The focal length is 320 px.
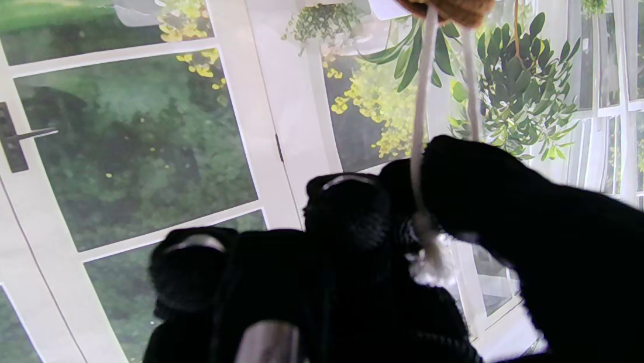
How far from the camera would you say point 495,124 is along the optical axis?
0.582 meters

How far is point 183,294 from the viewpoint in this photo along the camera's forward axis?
0.079 m

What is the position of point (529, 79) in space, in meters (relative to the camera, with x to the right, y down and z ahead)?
(0.381, -0.187, 0.581)

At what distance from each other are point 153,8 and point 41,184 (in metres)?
0.231

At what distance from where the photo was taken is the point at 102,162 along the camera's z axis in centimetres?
36.4

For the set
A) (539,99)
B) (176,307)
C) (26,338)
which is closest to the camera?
(176,307)

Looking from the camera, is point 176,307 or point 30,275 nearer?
point 176,307

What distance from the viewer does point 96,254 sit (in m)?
0.379

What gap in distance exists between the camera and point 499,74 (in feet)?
1.833

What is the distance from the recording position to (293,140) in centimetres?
44.5

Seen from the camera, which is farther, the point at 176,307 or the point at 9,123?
the point at 9,123

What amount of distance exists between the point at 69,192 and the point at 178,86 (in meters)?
0.170

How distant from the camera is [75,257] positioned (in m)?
0.373

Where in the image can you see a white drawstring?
(418, 140)

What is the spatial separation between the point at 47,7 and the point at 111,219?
234 millimetres

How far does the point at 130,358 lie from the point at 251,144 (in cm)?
31.7

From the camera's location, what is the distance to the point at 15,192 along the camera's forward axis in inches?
13.61

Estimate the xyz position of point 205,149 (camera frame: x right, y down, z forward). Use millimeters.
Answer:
(-145, -41, 401)
